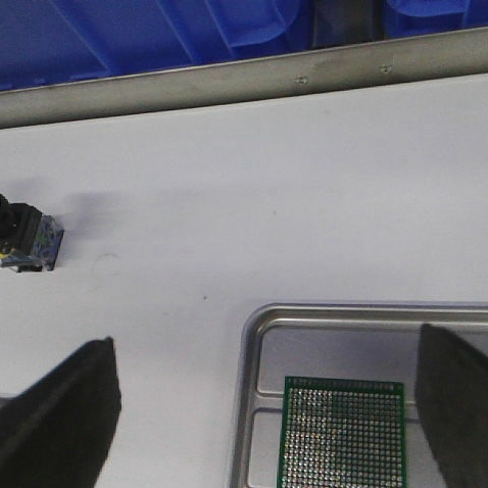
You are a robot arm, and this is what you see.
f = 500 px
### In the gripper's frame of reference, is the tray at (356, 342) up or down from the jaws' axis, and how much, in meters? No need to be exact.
down: 0.08 meters

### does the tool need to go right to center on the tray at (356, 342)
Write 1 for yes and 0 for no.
1

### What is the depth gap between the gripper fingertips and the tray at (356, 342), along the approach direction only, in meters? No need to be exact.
0.13 meters

